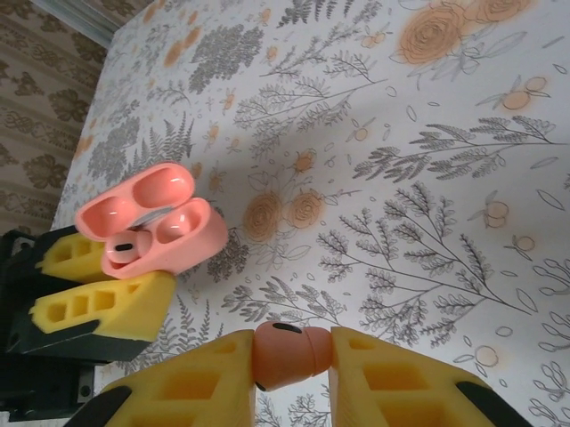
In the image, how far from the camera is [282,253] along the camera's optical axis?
0.823ft

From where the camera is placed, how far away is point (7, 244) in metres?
0.202

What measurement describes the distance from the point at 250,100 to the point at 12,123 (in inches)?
21.51

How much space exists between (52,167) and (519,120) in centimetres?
75.3

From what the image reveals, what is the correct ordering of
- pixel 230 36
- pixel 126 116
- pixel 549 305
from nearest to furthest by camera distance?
pixel 549 305 < pixel 230 36 < pixel 126 116

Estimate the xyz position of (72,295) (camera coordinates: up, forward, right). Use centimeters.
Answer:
(-4.0, 16.6, -10.4)

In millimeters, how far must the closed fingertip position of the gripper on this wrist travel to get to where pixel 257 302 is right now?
163

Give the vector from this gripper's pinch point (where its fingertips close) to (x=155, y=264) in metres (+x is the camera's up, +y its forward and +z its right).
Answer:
(0.011, 0.071, -0.064)

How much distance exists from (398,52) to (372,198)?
0.347 ft

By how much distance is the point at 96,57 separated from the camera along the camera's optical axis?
0.731m

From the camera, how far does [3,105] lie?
0.608 meters

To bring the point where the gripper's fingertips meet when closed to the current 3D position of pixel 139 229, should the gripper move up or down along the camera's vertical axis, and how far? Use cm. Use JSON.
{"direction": "up", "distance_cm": 2.7}

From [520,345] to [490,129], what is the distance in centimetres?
10.9

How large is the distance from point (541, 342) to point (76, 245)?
22.6cm

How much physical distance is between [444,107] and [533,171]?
6.3 cm

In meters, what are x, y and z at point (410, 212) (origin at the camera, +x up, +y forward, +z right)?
(0.001, 0.200, 0.070)

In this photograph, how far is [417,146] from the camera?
20.8 cm

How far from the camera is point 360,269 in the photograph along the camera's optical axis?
209mm

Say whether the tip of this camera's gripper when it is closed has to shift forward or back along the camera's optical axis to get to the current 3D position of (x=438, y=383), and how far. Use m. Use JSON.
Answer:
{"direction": "back", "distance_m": 0.031}

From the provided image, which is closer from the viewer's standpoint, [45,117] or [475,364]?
[475,364]

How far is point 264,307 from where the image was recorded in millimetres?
247

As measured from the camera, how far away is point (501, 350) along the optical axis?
15.4cm

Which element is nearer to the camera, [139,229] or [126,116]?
[139,229]

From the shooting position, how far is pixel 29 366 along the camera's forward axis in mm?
174

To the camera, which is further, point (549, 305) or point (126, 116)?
point (126, 116)

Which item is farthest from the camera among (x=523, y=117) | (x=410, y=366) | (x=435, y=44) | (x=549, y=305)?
(x=435, y=44)

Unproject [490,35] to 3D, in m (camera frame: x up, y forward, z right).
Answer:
(0.103, 0.199, 0.117)
